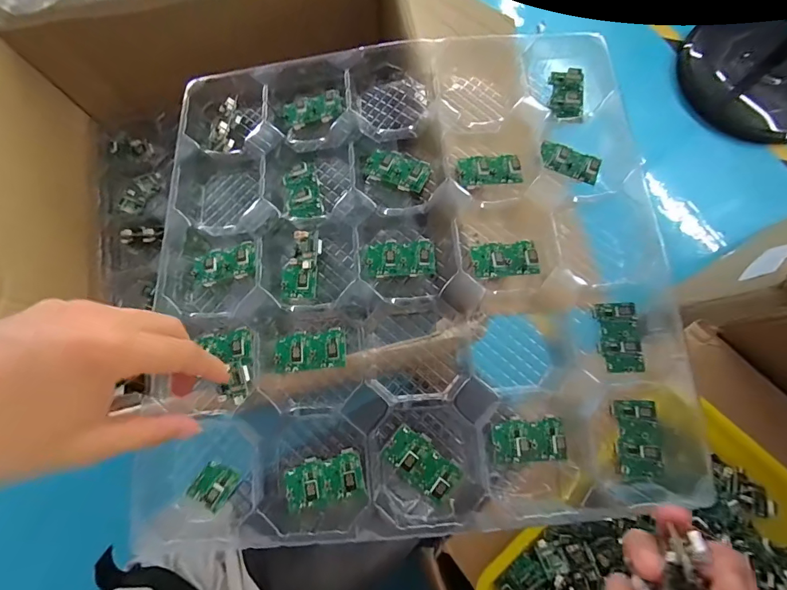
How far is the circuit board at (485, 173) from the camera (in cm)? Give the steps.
Opposite edges: (455, 174), (521, 166)
Physical size ~ 5.8 cm
Size in the image = sqrt((521 - 455)**2 + (174 - 166)**2) = 66 px
Focal length ~ 380 px
Distance = focal length * physical size / size in the image = 380 * 5.8 / 66 = 33.4 cm
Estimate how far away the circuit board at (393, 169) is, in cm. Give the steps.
Opposite edges: (366, 160), (429, 179)
Physical size ~ 5.9 cm
Size in the image = sqrt((429 - 366)**2 + (179 - 160)**2) = 66 px
Distance = focal length * physical size / size in the image = 380 * 5.9 / 66 = 34.0 cm
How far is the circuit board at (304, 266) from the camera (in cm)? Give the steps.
Opposite edges: (305, 231), (296, 301)
Physical size ~ 6.1 cm
Size in the image = sqrt((305 - 296)**2 + (301 - 231)**2) = 71 px
Distance = focal length * physical size / size in the image = 380 * 6.1 / 71 = 32.6 cm
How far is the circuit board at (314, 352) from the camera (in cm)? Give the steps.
Opposite edges: (273, 355), (346, 346)
Physical size ~ 5.9 cm
Size in the image = sqrt((346 - 273)**2 + (355 - 346)**2) = 74 px
Distance = focal length * physical size / size in the image = 380 * 5.9 / 74 = 30.3 cm
